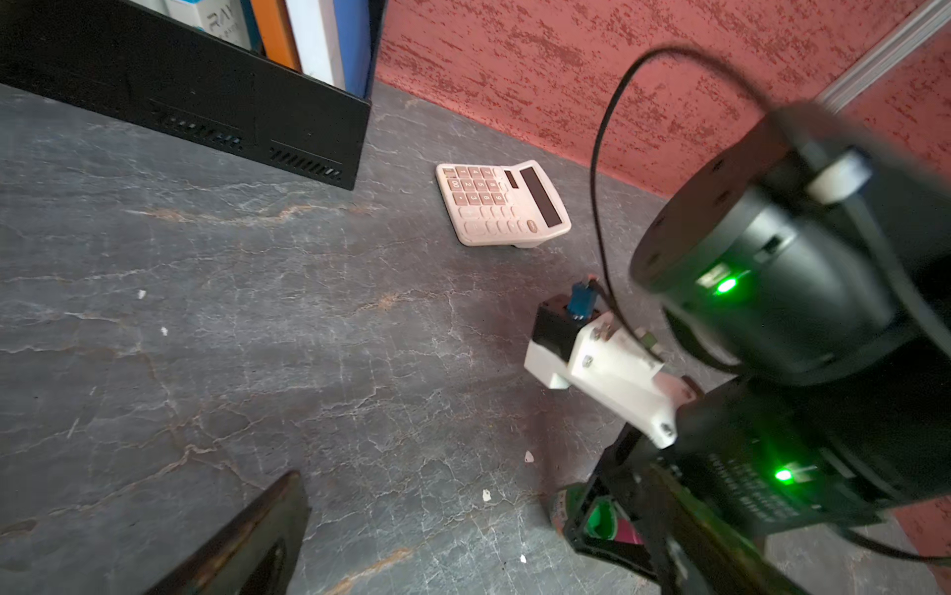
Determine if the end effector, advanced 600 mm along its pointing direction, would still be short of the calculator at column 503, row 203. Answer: no
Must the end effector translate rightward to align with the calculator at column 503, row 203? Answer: yes
